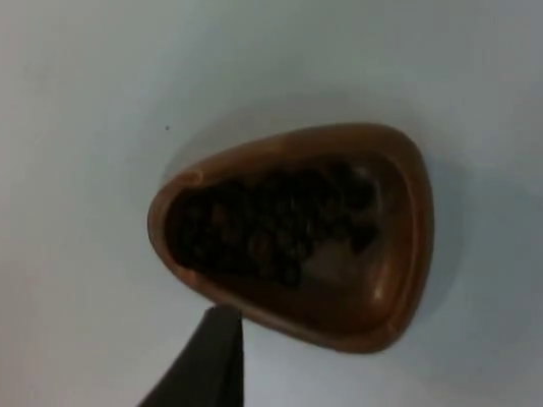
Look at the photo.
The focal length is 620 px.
### What would you say the width of the bowl is?
a) 0.279 m b) 0.483 m c) 0.161 m d) 0.093 m
d)

